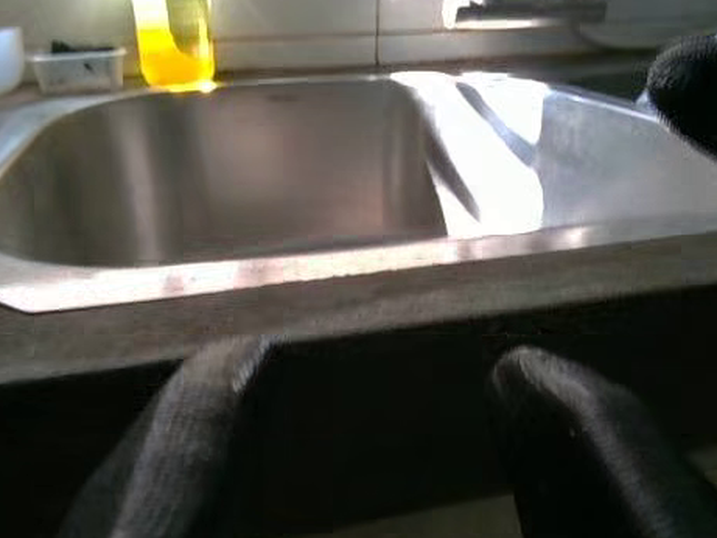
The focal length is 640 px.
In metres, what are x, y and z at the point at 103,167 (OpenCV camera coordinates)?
(-0.213, -0.085, 0.532)

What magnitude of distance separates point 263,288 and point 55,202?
1.003 ft

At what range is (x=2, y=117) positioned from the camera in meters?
0.48

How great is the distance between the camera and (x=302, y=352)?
0.17 metres

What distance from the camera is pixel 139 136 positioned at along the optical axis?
0.57 m

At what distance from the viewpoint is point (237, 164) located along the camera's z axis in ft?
2.10

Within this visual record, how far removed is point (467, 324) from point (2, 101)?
1.688 feet

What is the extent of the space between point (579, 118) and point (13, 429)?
0.50 metres

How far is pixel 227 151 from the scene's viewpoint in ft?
2.08

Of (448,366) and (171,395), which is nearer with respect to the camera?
(171,395)

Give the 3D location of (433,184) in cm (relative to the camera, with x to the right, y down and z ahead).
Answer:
(7.8, -8.7, 67.4)

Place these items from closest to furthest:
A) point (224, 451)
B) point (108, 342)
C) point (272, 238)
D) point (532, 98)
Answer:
point (224, 451)
point (108, 342)
point (532, 98)
point (272, 238)

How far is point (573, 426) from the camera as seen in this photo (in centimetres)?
7.4

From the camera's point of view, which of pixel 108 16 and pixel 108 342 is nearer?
pixel 108 342

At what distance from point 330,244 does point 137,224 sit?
0.20 metres

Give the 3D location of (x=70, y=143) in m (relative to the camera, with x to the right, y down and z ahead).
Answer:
(-0.223, -0.096, 0.492)

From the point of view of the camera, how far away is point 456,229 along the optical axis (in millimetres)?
673

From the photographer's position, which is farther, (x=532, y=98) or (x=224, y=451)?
(x=532, y=98)

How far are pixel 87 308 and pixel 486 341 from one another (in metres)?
0.12

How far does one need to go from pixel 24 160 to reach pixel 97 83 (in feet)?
0.68

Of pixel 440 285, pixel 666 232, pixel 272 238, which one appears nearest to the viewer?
pixel 440 285

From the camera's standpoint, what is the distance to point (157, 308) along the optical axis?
18.3cm

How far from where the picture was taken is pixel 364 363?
0.569ft
